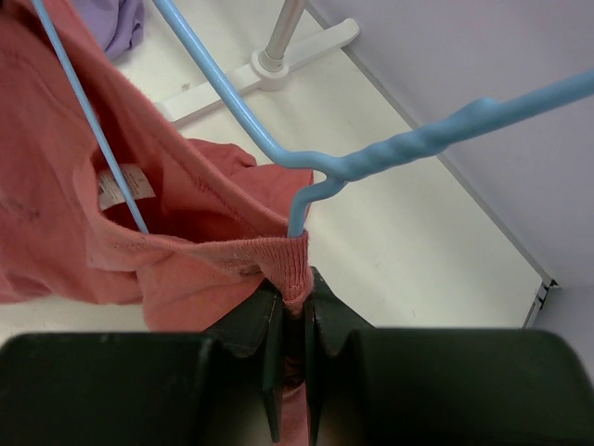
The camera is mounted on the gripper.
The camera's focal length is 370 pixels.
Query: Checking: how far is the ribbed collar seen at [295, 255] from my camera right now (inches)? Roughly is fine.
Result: 4in
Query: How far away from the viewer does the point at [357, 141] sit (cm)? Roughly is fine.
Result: 56cm
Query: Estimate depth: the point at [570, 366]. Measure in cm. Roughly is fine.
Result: 3cm
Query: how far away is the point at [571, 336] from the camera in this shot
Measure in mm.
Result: 576mm
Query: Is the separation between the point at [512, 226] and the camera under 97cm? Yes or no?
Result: Yes
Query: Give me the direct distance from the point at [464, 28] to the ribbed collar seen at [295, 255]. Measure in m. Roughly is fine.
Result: 0.52m
